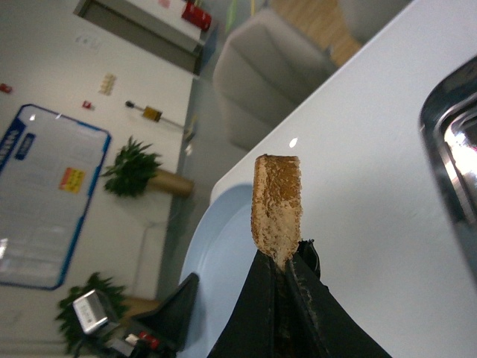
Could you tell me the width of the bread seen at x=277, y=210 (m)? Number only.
0.016
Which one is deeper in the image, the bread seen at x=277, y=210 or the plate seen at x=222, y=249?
plate
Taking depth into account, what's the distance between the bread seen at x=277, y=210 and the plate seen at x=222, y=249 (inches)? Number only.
9.4
